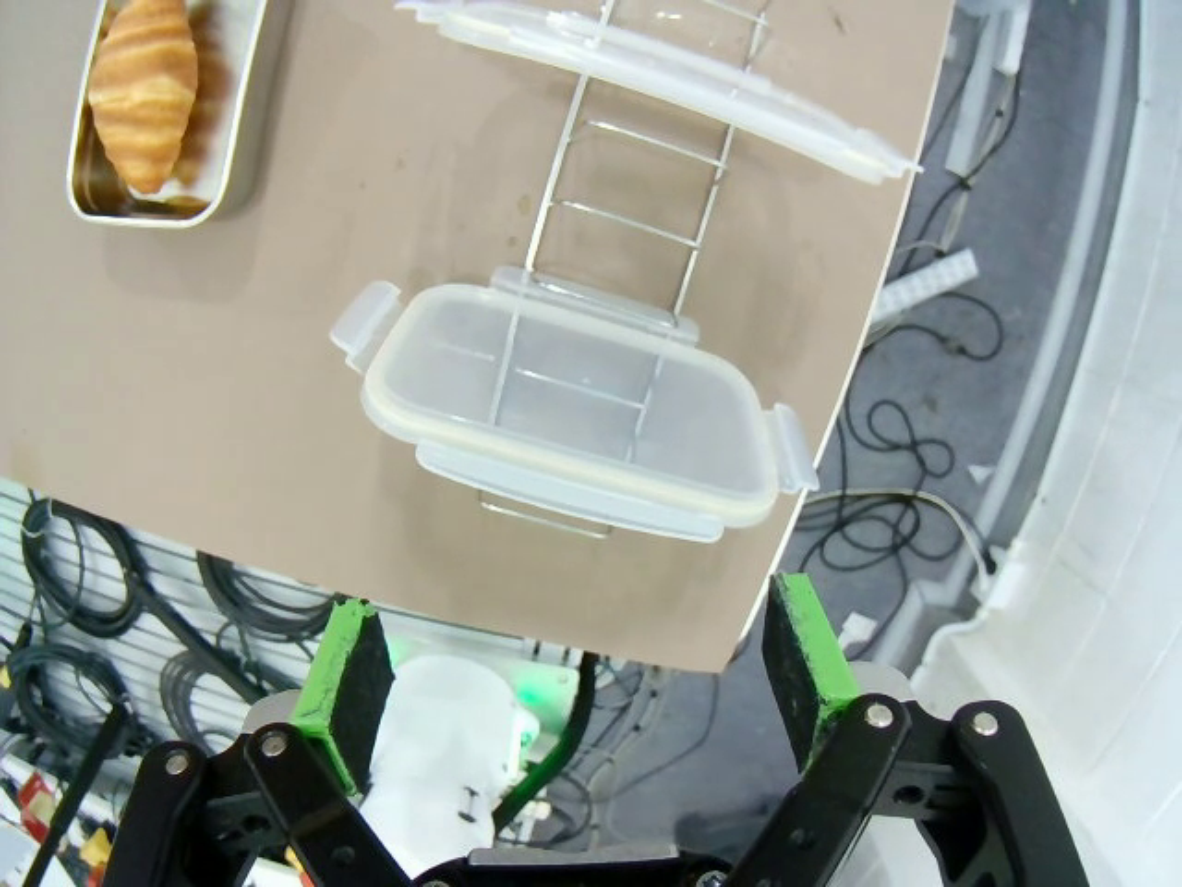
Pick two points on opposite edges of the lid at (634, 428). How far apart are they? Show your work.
Actual span: about 21.0 cm
Edge pixels: (377, 350), (816, 484)
Apparent span = sqrt((816 - 377)^2 + (484 - 350)^2) = 459 px
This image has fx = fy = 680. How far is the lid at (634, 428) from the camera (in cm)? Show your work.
Distance from the camera = focal length * actual span / apparent span = 680 * 21.0 / 459 = 31.1 cm
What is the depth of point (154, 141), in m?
0.309
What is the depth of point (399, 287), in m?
0.384
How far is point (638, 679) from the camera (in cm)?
153.2
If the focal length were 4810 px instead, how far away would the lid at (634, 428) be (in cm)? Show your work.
Distance from the camera = focal length * actual span / apparent span = 4810 * 21.0 / 459 = 220.1 cm
